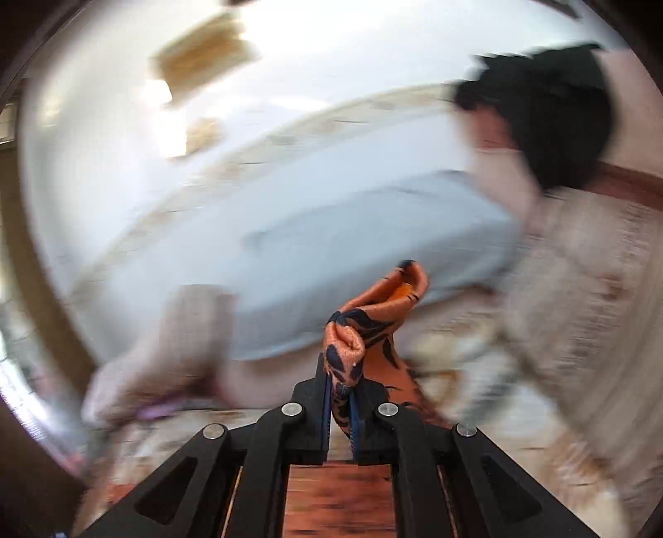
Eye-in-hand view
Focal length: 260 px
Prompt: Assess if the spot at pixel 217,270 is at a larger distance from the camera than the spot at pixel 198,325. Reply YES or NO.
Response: YES.

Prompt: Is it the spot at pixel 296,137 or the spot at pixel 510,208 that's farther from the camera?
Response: spot at pixel 296,137

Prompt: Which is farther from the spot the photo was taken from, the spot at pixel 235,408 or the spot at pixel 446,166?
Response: spot at pixel 446,166

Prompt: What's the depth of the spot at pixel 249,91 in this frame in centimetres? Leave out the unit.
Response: 54.8

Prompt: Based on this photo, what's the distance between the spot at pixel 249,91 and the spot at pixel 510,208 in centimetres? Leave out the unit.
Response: 77.3

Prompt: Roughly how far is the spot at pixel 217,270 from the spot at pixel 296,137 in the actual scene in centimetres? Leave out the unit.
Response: 48.1

